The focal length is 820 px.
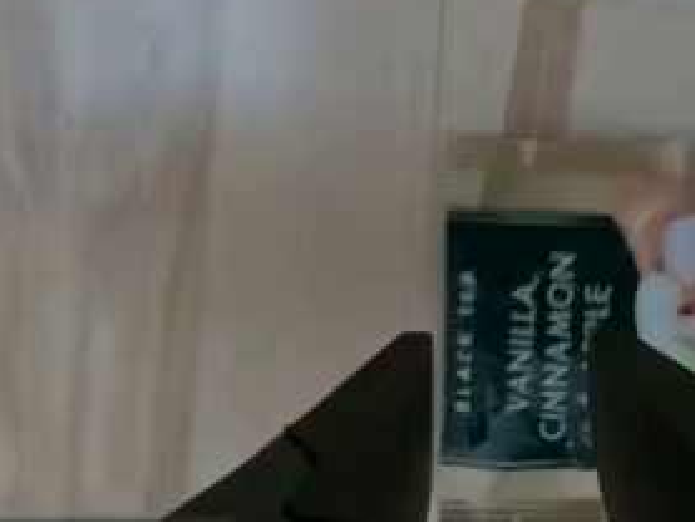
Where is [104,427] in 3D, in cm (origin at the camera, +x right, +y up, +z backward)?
(-4.1, -2.8, -14.5)

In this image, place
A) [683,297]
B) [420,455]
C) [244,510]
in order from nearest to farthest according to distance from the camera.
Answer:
[244,510] < [420,455] < [683,297]

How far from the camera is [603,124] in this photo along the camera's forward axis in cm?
11.8

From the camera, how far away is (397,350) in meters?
0.10

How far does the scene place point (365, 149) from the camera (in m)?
0.12

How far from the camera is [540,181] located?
121 millimetres

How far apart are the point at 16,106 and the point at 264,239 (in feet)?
0.14

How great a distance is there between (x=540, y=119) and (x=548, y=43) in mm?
11

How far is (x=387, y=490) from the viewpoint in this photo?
0.07 meters

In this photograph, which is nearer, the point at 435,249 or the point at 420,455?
the point at 420,455

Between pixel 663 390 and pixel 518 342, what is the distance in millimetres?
45

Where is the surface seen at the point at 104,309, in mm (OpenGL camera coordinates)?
(-39, -8, -138)

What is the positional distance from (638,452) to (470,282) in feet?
0.15

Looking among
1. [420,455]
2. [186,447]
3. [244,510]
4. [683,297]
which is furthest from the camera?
[186,447]

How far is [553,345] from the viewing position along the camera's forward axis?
0.12 metres

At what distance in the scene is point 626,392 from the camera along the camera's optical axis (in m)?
0.09

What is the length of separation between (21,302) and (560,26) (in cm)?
9.6

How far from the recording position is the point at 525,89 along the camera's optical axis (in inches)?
4.65

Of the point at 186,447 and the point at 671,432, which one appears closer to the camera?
the point at 671,432

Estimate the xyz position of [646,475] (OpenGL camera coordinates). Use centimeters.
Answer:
(3.0, -2.2, -8.1)

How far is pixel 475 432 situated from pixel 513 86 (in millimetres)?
56

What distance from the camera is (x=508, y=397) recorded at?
0.424ft

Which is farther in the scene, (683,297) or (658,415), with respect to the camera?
(683,297)
